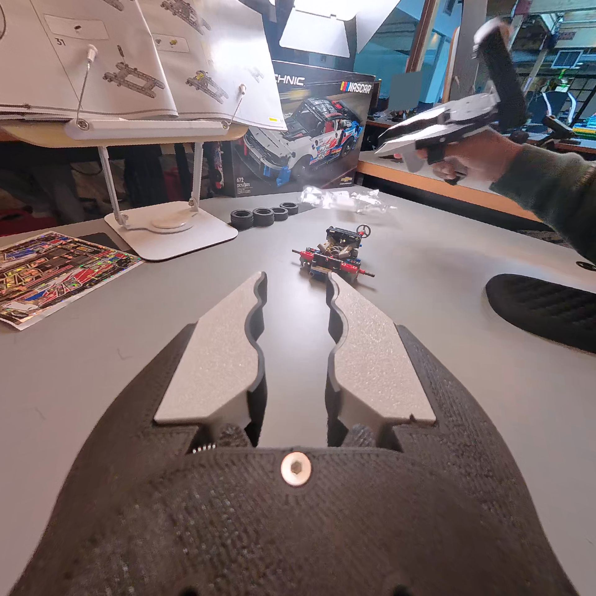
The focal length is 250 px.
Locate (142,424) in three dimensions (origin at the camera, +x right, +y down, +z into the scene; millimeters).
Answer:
(-38, 31, 62)

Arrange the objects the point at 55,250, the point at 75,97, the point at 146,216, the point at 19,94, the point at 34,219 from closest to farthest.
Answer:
the point at 19,94 < the point at 75,97 < the point at 55,250 < the point at 146,216 < the point at 34,219

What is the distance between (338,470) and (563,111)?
19.583 feet

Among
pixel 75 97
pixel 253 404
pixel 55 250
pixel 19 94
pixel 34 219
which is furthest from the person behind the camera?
pixel 34 219

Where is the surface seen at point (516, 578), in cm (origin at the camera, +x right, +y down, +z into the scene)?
(3.3, 4.3, 3.8)

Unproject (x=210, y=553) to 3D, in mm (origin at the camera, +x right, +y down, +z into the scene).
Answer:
(-14, 41, 40)

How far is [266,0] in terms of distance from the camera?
517mm

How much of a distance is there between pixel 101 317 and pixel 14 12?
31.1 cm

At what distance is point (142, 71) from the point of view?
315 mm

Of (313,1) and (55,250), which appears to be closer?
(55,250)

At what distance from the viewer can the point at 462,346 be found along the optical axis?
0.945 ft

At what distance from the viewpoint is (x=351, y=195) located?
0.626 meters

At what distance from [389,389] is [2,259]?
520mm

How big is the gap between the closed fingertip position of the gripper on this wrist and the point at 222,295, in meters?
0.200

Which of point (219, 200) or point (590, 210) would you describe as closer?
point (590, 210)

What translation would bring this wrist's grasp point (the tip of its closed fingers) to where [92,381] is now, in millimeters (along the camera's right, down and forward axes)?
(-181, 88, 67)

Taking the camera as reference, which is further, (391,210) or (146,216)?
(391,210)

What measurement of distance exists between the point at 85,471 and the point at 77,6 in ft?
1.520

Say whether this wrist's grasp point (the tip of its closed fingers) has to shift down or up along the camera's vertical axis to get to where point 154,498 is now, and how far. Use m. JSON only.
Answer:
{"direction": "down", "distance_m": 0.051}

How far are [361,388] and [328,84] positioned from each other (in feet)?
2.388

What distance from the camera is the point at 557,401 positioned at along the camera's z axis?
241 mm

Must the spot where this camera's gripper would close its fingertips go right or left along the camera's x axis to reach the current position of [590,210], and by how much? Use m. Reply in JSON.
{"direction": "right", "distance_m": 0.383}

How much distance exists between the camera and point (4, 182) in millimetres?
1403

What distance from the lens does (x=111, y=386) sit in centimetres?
21.8

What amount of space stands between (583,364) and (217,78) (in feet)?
2.005

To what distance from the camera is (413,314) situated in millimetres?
325

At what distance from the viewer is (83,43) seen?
282 mm
